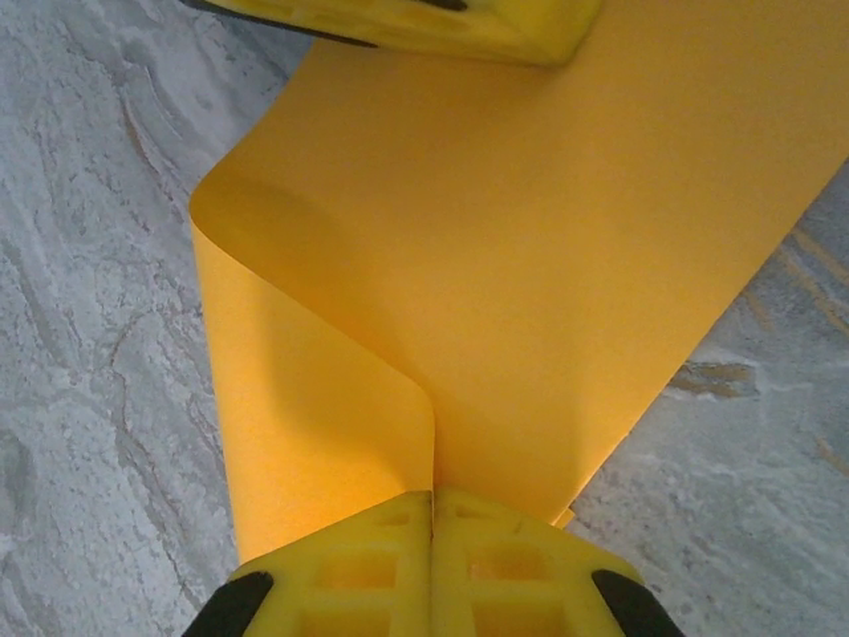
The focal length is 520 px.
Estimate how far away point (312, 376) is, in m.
0.105
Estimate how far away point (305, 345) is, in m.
0.106
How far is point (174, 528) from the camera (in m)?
0.125
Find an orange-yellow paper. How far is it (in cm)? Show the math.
Position in the image: (475, 252)
Edges: (205, 306), (783, 235)
Apparent size = sqrt((783 - 205)^2 + (306 - 235)^2) = 582 px
True size ≈ 11.2 cm
Distance = focal length * true size / apparent size = 520 * 11.2 / 582 = 10.0 cm
